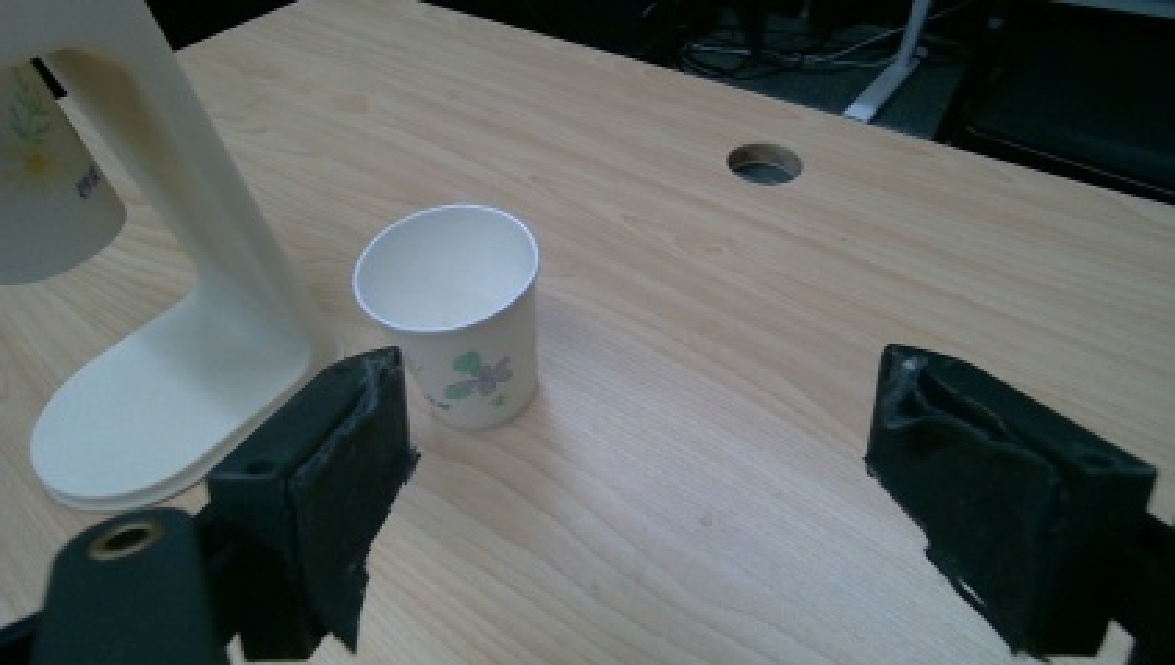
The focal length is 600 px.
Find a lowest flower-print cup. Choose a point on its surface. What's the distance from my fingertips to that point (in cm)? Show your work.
Where the fingertips would meet: pixel (634, 367), depth: about 11.2 cm
Lowest flower-print cup: pixel (447, 270), depth: about 26.4 cm
Ahead = object depth - fingertip depth = 26.4 - 11.2 = 15.2 cm
Right of the fingertips: about -7.0 cm
Down from the fingertips: about -3.4 cm
Straight-line distance = sqrt(ahead^2 + right^2 + down^2) = sqrt(15.2^2 + (-7.0)^2 + (-3.4)^2) = 17.1 cm
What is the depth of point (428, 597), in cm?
22.9
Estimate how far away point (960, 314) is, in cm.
31.2
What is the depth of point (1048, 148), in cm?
82.9
